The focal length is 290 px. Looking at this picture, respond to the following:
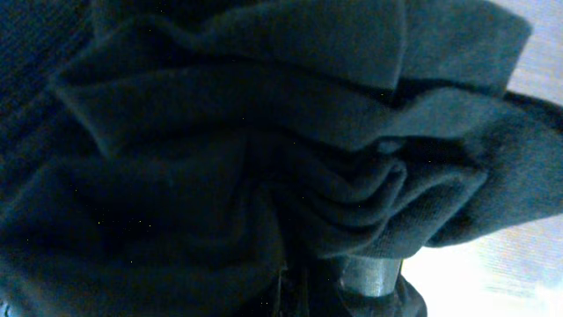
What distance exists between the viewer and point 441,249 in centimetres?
22.9

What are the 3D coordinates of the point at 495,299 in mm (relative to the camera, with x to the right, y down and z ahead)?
(188, 124, 245)

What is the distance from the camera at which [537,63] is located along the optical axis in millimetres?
196

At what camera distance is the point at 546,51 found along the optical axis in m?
0.194

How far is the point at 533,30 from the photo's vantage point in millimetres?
190

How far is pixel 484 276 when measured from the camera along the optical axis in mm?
238

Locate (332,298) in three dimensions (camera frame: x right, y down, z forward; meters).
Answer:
(0.012, 0.031, 0.062)

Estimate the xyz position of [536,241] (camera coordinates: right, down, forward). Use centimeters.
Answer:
(21.2, 6.9, 23.3)

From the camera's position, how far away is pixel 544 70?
0.197m

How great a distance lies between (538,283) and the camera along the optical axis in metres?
0.244

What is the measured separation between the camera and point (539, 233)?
0.757 feet

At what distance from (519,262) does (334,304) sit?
0.874 ft

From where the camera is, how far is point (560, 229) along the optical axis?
0.231 meters
